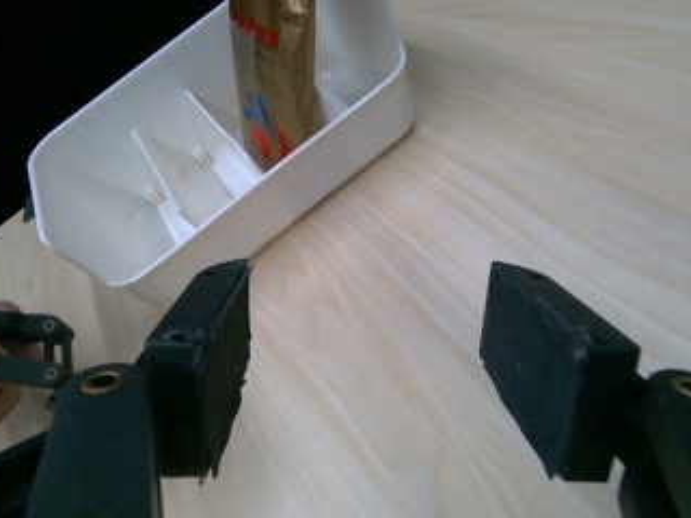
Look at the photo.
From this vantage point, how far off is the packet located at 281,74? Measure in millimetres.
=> 262mm, roughly.
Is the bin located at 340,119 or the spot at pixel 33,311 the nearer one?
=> The bin located at 340,119 sits closer.
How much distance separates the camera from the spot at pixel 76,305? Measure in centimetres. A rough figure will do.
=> Its depth is about 35cm.
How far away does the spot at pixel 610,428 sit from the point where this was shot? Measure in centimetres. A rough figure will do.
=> Close to 7cm.
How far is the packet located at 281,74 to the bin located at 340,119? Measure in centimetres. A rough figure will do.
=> It comes to 4cm.
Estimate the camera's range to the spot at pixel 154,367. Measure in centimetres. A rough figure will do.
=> About 7cm.
